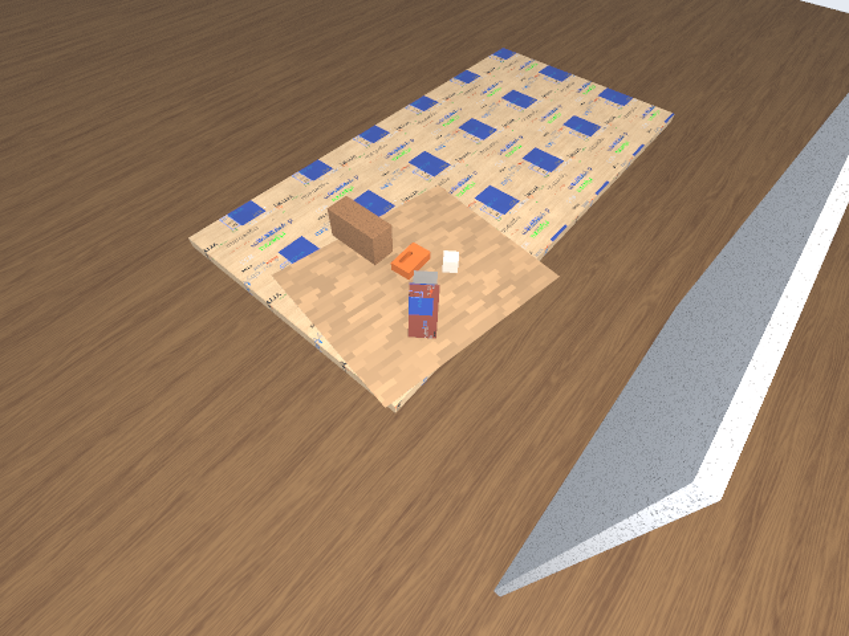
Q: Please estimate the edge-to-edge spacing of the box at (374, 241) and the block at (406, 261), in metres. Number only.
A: 0.029
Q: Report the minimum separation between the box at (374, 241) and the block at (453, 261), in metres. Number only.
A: 0.107
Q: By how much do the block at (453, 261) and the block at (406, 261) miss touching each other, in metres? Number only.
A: 0.027
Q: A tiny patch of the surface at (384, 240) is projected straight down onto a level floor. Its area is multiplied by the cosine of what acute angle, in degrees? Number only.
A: 89
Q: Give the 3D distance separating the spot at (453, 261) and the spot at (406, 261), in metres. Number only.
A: 0.093
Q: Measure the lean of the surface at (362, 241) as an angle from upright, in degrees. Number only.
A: 1
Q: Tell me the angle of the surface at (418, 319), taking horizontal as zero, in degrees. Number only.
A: 74
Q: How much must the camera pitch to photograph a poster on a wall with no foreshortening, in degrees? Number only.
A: 55
